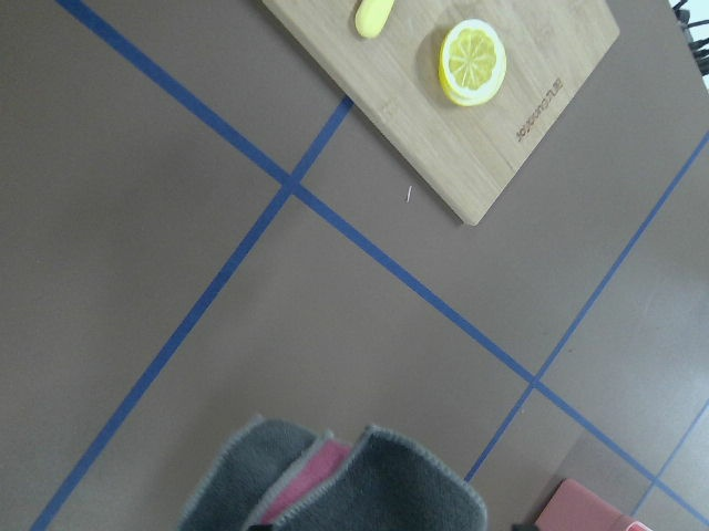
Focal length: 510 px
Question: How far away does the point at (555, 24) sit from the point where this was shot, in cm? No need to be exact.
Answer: 46 centimeters

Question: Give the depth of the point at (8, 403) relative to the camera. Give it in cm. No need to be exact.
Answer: 36 centimeters

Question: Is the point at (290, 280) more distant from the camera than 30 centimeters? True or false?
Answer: True

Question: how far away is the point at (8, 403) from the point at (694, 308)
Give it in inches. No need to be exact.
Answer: 32 inches

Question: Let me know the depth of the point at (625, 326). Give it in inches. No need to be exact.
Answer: 26 inches

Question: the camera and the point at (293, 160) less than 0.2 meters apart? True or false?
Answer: False

